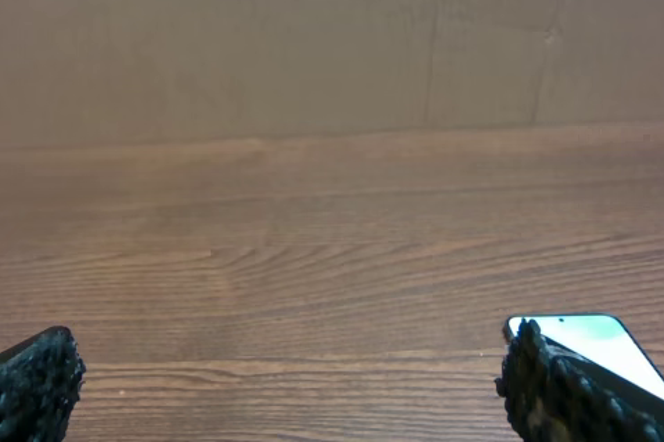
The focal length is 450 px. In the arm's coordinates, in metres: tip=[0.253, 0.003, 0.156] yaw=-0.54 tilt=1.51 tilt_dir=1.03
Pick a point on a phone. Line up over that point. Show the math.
Phone: pixel (593, 336)
Where the gripper would land: below the image
Offset right in the image ≈ 0.187 m
Offset up in the image ≈ 0.140 m
Image right, in the arm's axes = (cos(yaw), sin(yaw)) = (cos(-0.54), sin(-0.54)) = (0.858, -0.514)
Image up, in the arm's axes = (-sin(yaw), cos(yaw)) = (0.514, 0.858)
Move = offset right * image right + offset up * image up = 0.187 * (0.858, -0.514) + 0.140 * (0.514, 0.858) = (0.232, 0.024) m
Target = tip + move = (0.253, 0.003) + (0.232, 0.024) = (0.485, 0.027) m
Length of the move = sqrt(0.232^2 + 0.024^2) = 0.233 m
Lined up before moving (within 0.02 m)? 0.233 >= 0.02, so no
